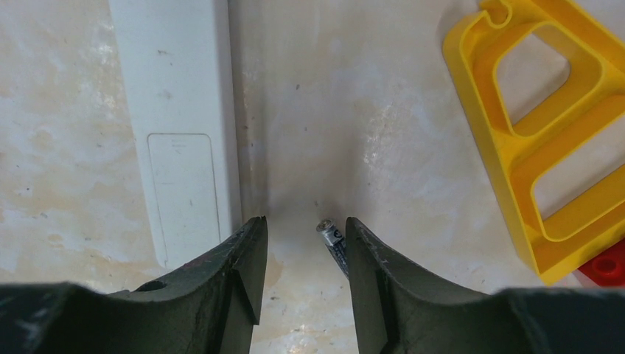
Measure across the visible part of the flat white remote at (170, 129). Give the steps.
Actual span ≈ 3.7 cm
Edge pixels: (134, 136), (233, 118)
Span in the image = √((233 - 134)² + (136 - 118)²) = 101 px
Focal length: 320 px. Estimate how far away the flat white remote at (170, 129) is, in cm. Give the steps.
Depth = focal length × actual span / span in the image = 320 × 3.7 / 101 = 11.7 cm
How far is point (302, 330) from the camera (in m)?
0.182
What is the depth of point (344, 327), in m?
0.181
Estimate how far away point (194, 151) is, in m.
0.121
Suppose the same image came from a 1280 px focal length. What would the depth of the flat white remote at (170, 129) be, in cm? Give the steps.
Depth = focal length × actual span / span in the image = 1280 × 3.7 / 101 = 46.9 cm
